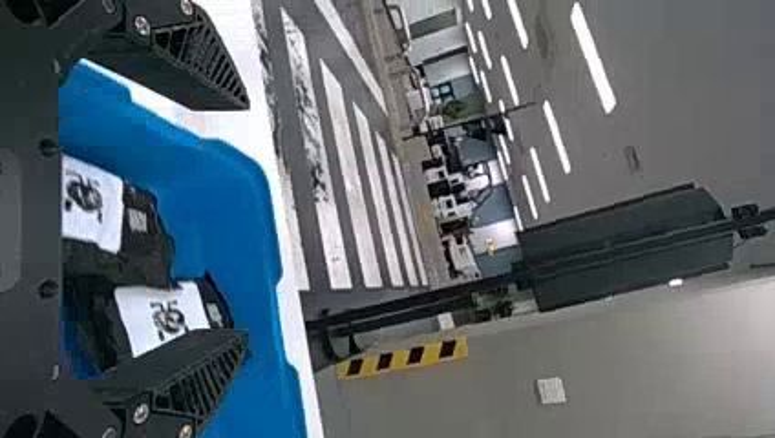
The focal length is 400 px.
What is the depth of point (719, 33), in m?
2.43
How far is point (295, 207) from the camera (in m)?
2.42
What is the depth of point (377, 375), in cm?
231.9
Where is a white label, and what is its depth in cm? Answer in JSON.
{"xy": [163, 314], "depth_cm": 28.4}
